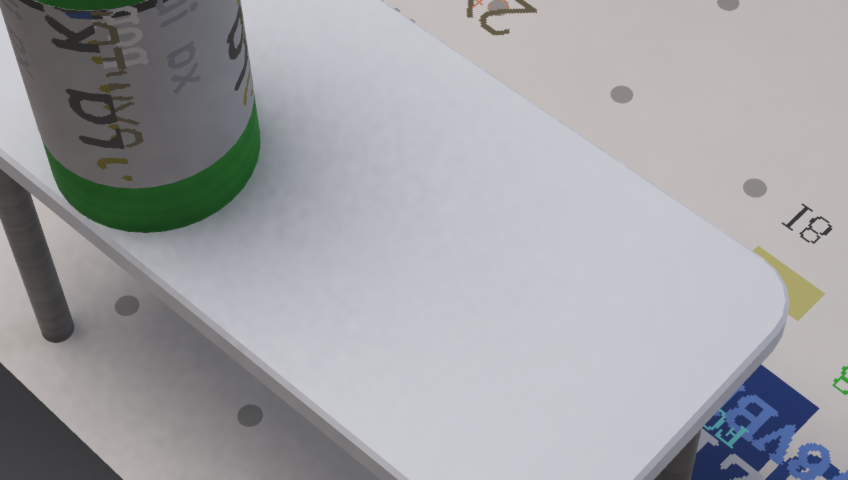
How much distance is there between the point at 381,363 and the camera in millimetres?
344

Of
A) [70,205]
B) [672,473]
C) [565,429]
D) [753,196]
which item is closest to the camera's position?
[565,429]

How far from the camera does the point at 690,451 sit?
0.410 meters

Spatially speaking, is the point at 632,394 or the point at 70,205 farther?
the point at 70,205

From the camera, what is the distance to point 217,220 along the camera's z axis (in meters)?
0.363

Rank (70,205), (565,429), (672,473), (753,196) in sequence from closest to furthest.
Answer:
(565,429) → (70,205) → (672,473) → (753,196)

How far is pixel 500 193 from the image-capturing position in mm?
366

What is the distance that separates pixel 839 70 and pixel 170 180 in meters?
0.231

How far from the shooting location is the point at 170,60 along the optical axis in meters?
0.323

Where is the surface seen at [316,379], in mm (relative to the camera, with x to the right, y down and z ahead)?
(-20, 26, 342)

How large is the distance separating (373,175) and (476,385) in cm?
5.3

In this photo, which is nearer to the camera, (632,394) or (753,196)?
(632,394)

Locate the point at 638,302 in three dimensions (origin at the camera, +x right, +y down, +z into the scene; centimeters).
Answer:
(4.1, 1.2, 35.0)

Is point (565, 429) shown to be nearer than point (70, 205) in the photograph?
Yes

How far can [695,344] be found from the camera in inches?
13.58

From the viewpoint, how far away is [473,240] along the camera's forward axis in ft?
1.179

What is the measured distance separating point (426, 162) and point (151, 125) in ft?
0.203

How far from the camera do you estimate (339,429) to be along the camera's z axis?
0.337 m

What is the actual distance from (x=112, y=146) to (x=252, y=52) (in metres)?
0.058

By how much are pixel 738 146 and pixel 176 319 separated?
157 mm

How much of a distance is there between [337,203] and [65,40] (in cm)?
7.2

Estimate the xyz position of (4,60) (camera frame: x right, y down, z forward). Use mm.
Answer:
(-89, -38, 388)

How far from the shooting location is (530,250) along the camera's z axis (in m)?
0.358
